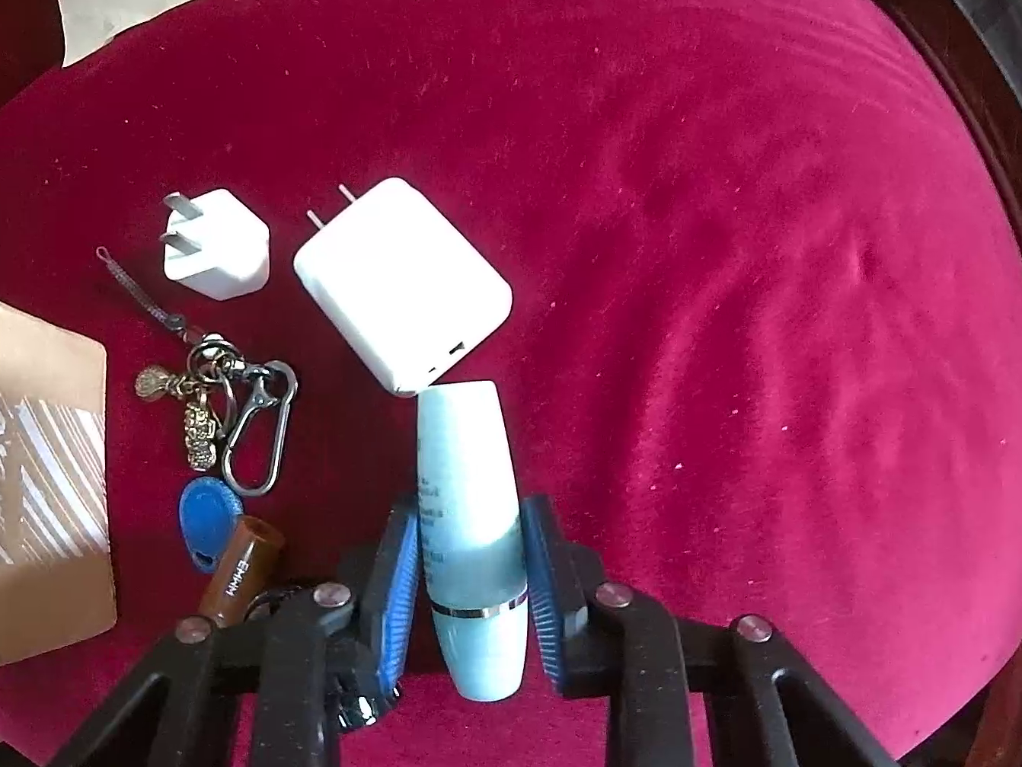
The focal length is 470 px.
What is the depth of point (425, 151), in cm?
15.1
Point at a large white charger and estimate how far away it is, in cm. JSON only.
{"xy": [401, 282], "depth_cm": 11.8}
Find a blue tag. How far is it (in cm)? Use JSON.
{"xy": [207, 519], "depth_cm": 13.3}
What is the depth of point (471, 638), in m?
0.102
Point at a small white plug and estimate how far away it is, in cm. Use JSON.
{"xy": [220, 254], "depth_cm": 12.1}
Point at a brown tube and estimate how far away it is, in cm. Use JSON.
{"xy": [242, 573], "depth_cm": 11.9}
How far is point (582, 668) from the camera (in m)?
0.062
